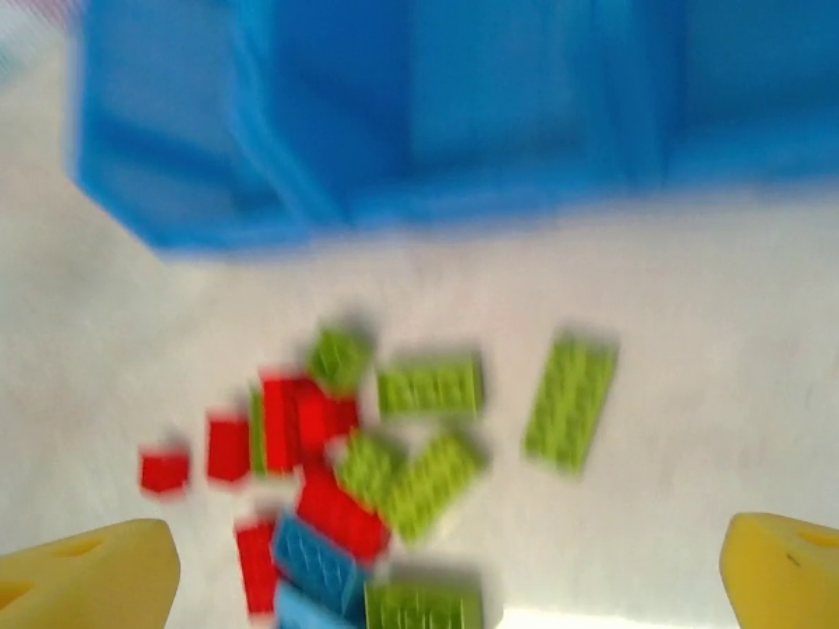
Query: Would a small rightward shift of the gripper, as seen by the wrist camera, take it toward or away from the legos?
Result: away from
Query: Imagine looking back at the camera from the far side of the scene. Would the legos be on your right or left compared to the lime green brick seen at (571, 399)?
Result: right
